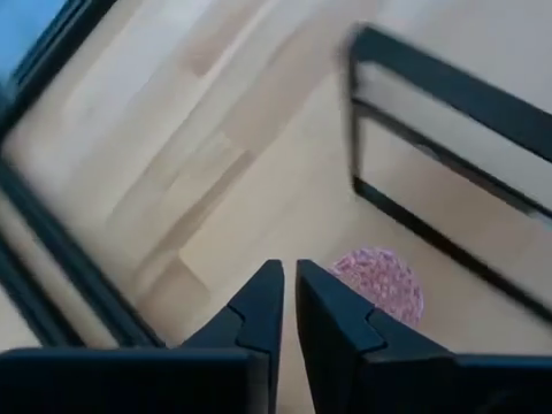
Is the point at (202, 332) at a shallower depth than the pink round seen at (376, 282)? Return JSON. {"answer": true}
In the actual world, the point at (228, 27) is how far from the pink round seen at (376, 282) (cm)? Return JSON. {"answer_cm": 26.4}
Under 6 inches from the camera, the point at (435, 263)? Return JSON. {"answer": false}
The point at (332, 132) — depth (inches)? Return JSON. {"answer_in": 11.9}
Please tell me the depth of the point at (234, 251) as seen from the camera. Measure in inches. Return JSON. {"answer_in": 11.9}
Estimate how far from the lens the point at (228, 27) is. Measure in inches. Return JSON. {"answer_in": 13.6}
